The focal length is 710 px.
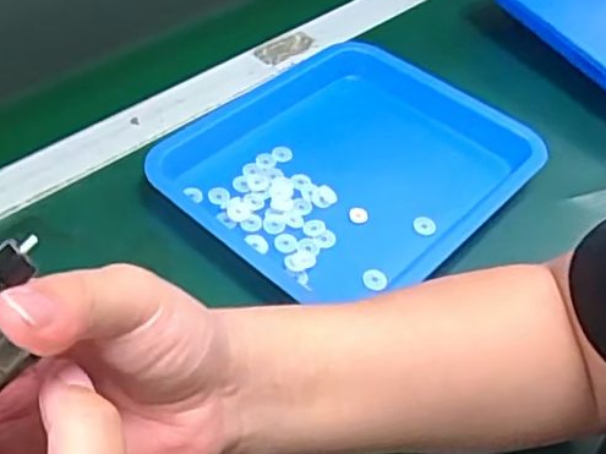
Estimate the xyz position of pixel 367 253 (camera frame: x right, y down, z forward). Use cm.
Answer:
(4.8, 2.0, 55.0)

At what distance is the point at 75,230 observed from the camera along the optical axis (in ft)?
1.712

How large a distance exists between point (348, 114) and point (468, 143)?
4.26 inches

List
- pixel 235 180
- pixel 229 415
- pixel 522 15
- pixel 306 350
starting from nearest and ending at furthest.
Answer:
pixel 229 415 → pixel 306 350 → pixel 235 180 → pixel 522 15

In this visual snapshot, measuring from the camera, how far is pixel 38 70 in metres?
1.297

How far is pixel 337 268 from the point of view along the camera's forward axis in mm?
535

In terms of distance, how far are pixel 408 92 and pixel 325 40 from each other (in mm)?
123

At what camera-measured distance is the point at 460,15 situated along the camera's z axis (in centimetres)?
81.8

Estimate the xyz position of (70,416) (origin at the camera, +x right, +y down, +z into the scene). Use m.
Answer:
(-0.069, 0.057, 0.207)

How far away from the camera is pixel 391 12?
2.644 feet

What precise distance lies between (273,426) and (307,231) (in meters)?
0.261

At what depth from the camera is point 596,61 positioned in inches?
30.74

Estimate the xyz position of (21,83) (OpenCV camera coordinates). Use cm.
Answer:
(-53.1, -27.1, 129.0)

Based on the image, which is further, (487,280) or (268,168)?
(268,168)

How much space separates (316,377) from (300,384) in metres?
0.010

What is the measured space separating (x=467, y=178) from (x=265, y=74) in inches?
8.55

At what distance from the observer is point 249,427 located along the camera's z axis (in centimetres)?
29.4

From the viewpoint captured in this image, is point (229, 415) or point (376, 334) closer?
point (229, 415)

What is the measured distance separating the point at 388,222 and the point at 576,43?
0.364m

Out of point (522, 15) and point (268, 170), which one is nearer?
point (268, 170)

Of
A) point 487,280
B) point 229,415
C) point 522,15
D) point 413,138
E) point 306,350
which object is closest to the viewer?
point 229,415

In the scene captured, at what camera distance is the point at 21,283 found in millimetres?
206

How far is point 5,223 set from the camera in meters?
0.515
